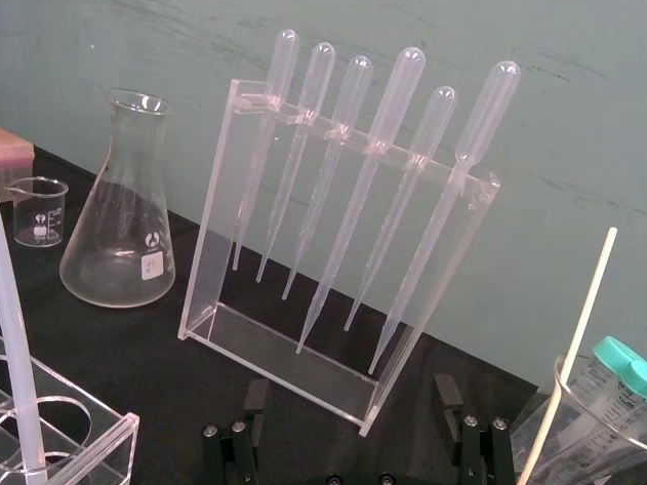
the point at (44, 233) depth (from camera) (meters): 0.34
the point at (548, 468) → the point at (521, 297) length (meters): 0.42
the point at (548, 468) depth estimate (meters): 0.24
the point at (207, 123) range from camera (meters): 0.72
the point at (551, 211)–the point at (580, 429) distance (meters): 0.41
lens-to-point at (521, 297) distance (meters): 0.62
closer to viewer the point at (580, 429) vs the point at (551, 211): point at (580, 429)
